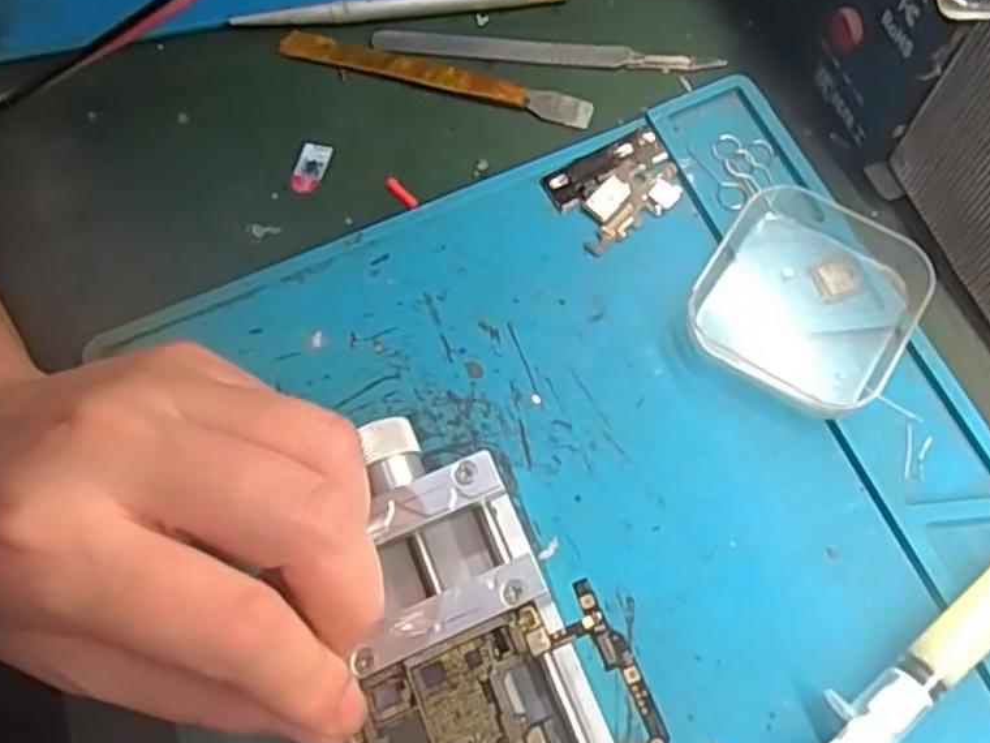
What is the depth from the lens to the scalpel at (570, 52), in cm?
30.8
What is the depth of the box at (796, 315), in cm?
26.0
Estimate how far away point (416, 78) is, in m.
0.302
